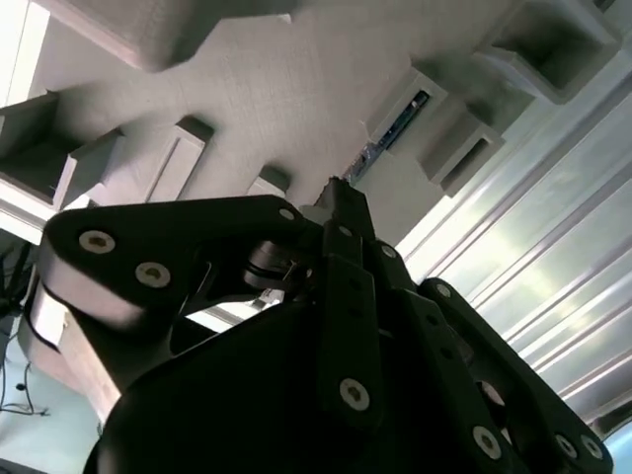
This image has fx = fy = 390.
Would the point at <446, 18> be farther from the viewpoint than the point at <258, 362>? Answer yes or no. yes
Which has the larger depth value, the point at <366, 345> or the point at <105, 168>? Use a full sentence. Out of the point at <366, 345> and the point at <105, 168>, the one further from the camera is the point at <105, 168>.
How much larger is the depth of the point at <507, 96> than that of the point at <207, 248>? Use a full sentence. The distance from the camera to the point at <507, 96> exceeds that to the point at <207, 248> by 9.2 cm.
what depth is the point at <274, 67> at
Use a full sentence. The camera sees the point at <274, 67> at a depth of 18.4 cm.
